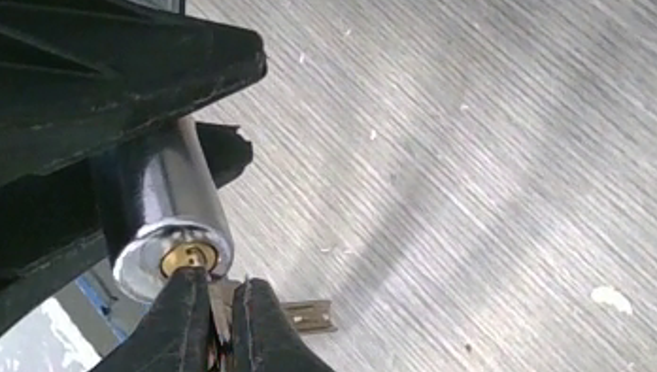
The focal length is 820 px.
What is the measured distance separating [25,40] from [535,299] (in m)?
0.157

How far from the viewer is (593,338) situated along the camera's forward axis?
232mm

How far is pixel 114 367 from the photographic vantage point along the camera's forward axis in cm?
9.4

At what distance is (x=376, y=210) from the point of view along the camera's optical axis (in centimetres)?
27.0

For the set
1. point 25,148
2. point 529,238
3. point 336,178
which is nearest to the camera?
point 25,148

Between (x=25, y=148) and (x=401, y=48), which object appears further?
(x=401, y=48)

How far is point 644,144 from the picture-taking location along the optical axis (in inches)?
7.87

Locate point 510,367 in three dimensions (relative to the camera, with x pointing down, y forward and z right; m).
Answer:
(0.056, 0.257, 0.055)

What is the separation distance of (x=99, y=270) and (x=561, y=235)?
0.295 meters

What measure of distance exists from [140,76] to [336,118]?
0.107 meters

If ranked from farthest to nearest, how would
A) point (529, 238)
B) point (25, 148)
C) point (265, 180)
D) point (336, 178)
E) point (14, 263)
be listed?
point (265, 180), point (336, 178), point (529, 238), point (14, 263), point (25, 148)

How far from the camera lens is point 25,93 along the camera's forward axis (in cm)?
15.5

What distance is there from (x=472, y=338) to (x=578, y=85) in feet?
0.310

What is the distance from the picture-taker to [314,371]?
0.313 feet

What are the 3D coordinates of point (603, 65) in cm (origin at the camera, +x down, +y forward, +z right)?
(-2.8, 19.9, 6.3)

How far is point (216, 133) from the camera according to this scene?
0.204 m

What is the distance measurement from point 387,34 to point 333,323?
0.120 m

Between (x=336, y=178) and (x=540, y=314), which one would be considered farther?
(x=336, y=178)

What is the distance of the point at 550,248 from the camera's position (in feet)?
0.754

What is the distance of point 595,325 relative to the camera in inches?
9.05

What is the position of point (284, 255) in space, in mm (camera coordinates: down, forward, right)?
(27, 316, -18)

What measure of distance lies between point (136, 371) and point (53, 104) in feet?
0.249

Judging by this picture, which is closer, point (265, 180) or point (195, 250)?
point (195, 250)
